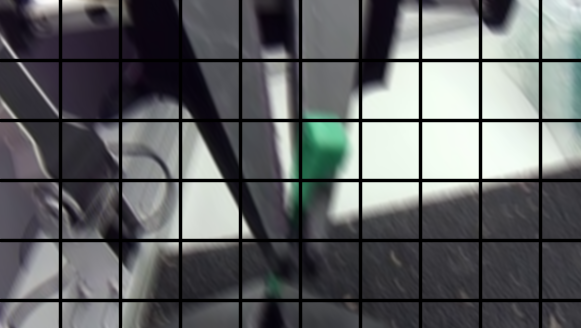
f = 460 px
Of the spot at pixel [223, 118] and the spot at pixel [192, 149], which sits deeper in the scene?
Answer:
the spot at pixel [192, 149]
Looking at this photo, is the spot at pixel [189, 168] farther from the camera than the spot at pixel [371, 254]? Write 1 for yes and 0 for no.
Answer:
1
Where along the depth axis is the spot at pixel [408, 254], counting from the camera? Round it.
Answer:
around 15in
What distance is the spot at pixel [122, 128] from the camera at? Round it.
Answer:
around 29in
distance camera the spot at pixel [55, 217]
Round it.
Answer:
around 14in
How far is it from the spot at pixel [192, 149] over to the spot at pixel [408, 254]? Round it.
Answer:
around 14in
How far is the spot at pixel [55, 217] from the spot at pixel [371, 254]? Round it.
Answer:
around 11in
